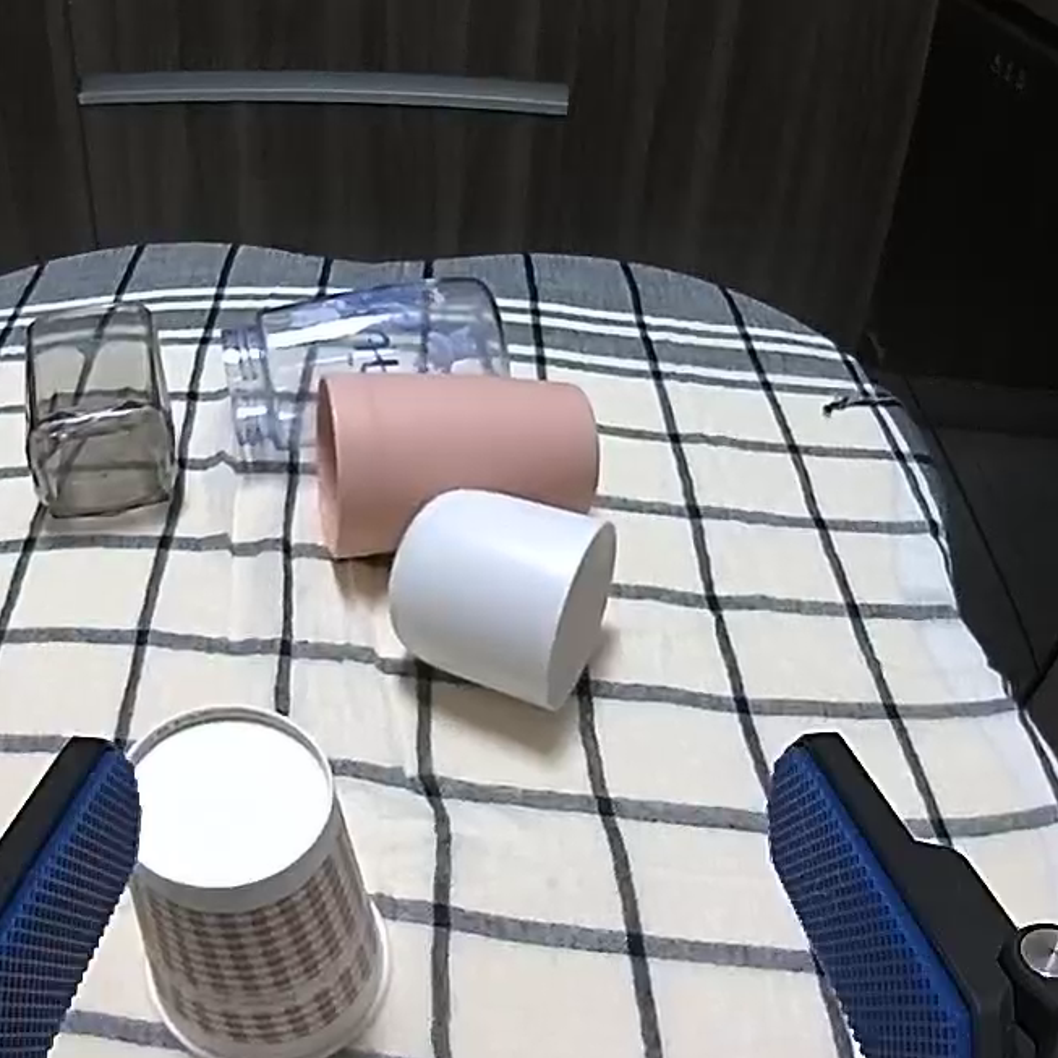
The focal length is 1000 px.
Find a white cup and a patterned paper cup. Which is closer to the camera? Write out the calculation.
White cup: pixel (496, 584), depth ≈ 32.0 cm
Patterned paper cup: pixel (261, 934), depth ≈ 20.6 cm
Comparison: 20.6 < 32.0
Closer to the camera: patterned paper cup
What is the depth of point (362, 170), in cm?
114.3
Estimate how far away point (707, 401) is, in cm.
50.0
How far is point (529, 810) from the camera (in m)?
0.317
